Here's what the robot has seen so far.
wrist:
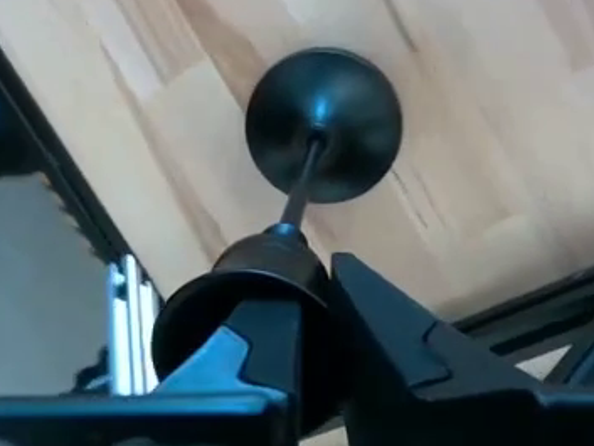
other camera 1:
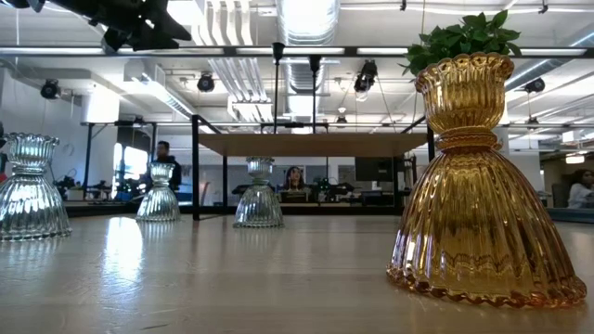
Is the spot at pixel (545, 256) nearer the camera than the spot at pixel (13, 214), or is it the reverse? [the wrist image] The spot at pixel (545, 256).
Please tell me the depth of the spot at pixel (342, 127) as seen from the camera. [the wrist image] 0.234 m.
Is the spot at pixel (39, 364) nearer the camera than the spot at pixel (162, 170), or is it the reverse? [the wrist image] The spot at pixel (162, 170).
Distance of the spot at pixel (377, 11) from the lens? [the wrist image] 0.241 m.
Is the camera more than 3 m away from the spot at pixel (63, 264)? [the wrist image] Nope.
